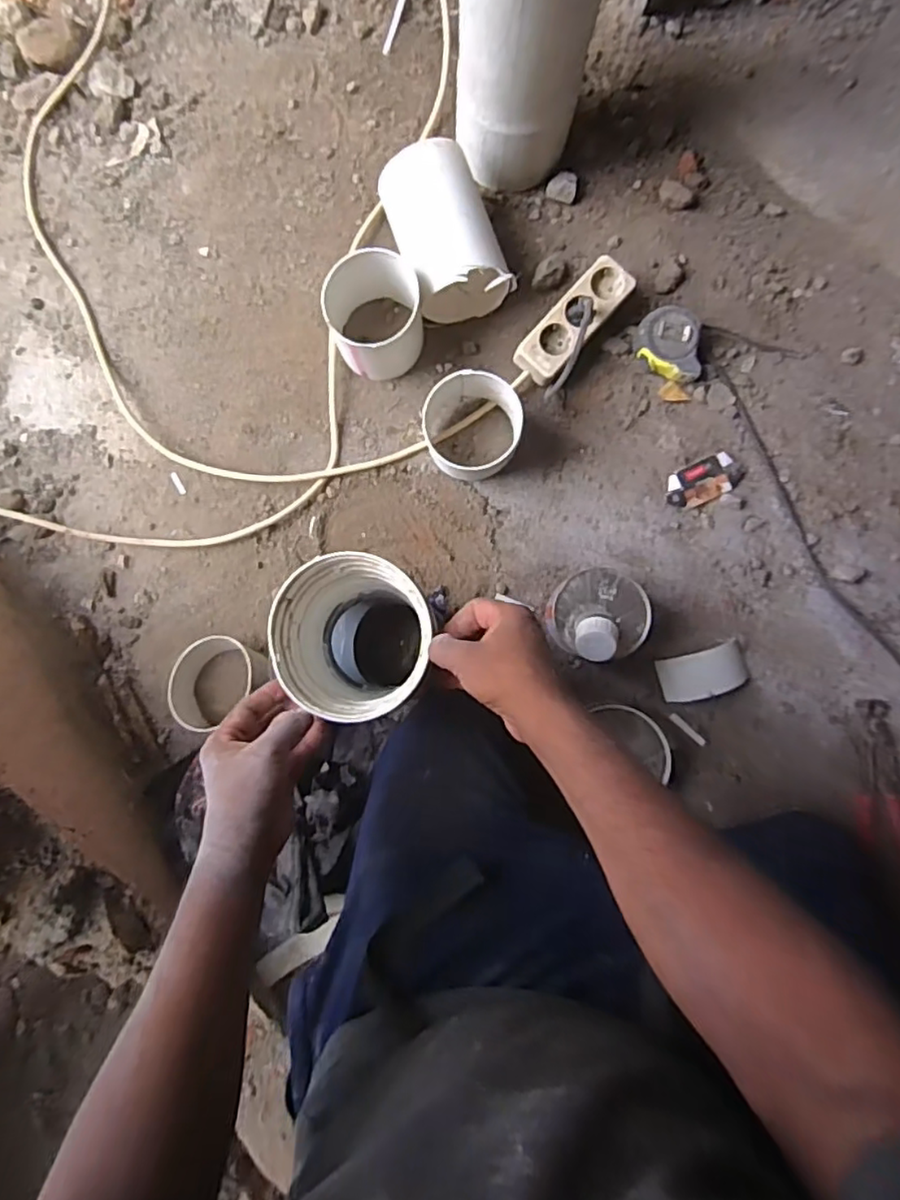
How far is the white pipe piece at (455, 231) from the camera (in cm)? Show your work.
Edges: (408, 145), (478, 318)
Physical size ≈ 23.1 cm
Size in the image = √((478 - 408)² + (318 - 145)²) = 187 px
Focal length ≈ 650 px
Depth = focal length × physical size / size in the image = 650 × 23.1 / 187 = 80.3 cm
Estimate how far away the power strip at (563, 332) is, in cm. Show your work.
Edges: (622, 266), (525, 374)
Physical size ≈ 18.0 cm
Size in the image = √((622 - 525)² + (374 - 266)²) = 145 px
Depth = focal length × physical size / size in the image = 650 × 18.0 / 145 = 80.7 cm
